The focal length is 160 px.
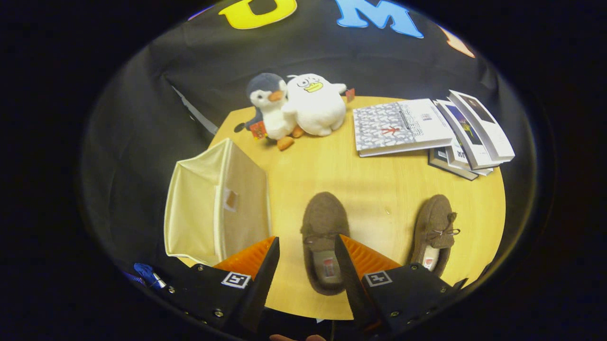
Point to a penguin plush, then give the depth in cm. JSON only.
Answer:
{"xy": [268, 106], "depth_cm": 33.7}

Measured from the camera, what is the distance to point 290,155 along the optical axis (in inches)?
16.93

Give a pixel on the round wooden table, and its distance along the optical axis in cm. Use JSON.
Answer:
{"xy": [379, 174], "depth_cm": 34.4}

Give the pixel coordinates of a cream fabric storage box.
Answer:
(217, 203)

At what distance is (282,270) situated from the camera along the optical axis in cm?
28.7

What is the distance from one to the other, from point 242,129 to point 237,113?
179 mm

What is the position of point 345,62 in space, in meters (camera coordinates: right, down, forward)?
(0.139, -0.478, 0.402)

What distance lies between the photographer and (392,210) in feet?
0.980

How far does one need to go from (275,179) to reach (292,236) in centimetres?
17.3

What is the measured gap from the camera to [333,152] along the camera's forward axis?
403mm

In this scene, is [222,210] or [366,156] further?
[366,156]

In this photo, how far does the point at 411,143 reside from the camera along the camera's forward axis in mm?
282

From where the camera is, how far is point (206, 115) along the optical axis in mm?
777

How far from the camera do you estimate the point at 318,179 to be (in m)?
0.375

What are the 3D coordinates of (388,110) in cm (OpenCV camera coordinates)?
(22.9, -21.7, 36.0)

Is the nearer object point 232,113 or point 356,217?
point 356,217

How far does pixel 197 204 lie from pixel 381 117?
568 millimetres

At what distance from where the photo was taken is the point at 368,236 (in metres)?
0.287

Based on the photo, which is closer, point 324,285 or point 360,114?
point 324,285

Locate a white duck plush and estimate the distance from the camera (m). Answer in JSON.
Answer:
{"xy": [315, 104], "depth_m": 0.337}

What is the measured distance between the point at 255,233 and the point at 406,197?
1.106 feet
